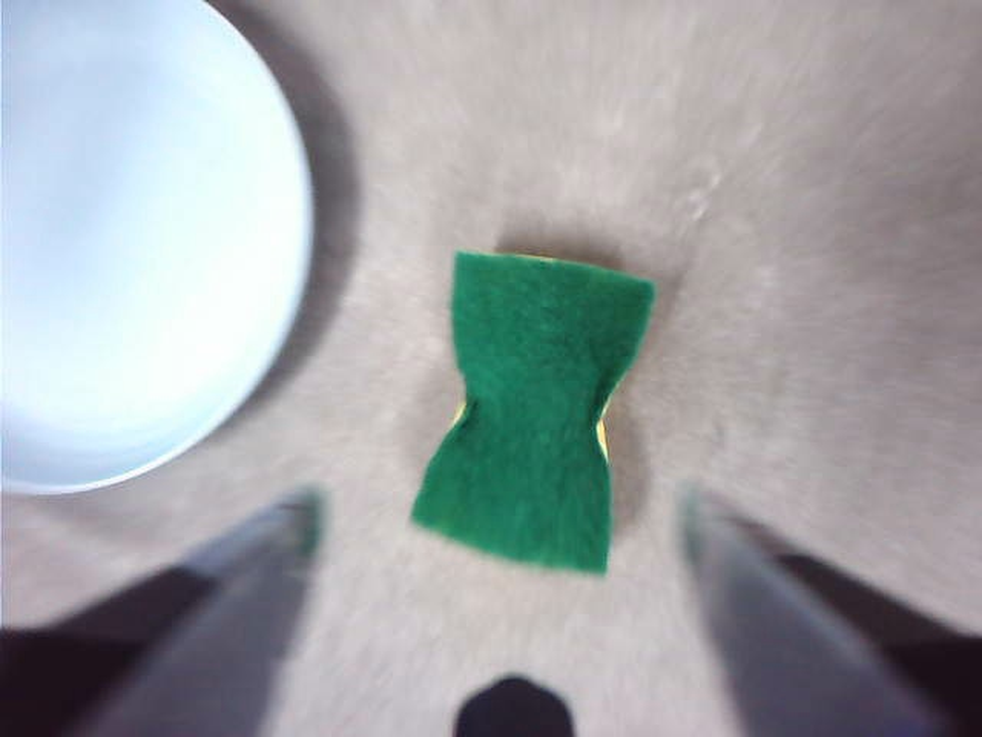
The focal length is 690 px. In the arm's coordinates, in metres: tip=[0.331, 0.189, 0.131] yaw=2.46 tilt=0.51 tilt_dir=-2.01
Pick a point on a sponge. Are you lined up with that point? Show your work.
Sponge: at (531, 409)
Going straight down, the gripper lands at: (537, 481)
Gap right in the image ≈ -0.002 m
Gap up in the image ≈ 0.023 m
Image right, in the arm's axes = (cos(yaw), sin(yaw)) = (cos(2.46), sin(2.46)) = (-0.777, 0.630)
Image up, in the arm's axes = (-sin(yaw), cos(yaw)) = (-0.630, -0.777)
Move = gap right · image right + gap up · image up = -0.002 · (-0.777, 0.630) + 0.023 · (-0.630, -0.777) = (-0.013, -0.019) m
Goal = tip + move = (0.331, 0.189) + (-0.013, -0.019) = (0.318, 0.170) m
Distance to move = √((-0.013)² + (-0.019)²) = 0.023 m
Lined up (within 0.02 m)? 0.023 ≥ 0.02, so no
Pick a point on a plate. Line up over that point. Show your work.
Plate: at (131, 232)
Going straight down, the gripper lands at: (537, 481)
Gap right in the image ≈ -0.167 m
Gap up in the image ≈ 0.096 m
Image right, in the arm's axes = (cos(yaw), sin(yaw)) = (cos(2.46), sin(2.46)) = (-0.777, 0.630)
Image up, in the arm's axes = (-sin(yaw), cos(yaw)) = (-0.630, -0.777)
Move = gap right · image right + gap up · image up = -0.167 · (-0.777, 0.630) + 0.096 · (-0.630, -0.777) = (0.069, -0.180) m
Goal = tip + move = (0.331, 0.189) + (0.069, -0.180) = (0.400, 0.009) m
Distance to move = √(0.069² + (-0.180)²) = 0.193 m
Lined up to begin with (within 0.02 m)? 0.193 ≥ 0.02, so no
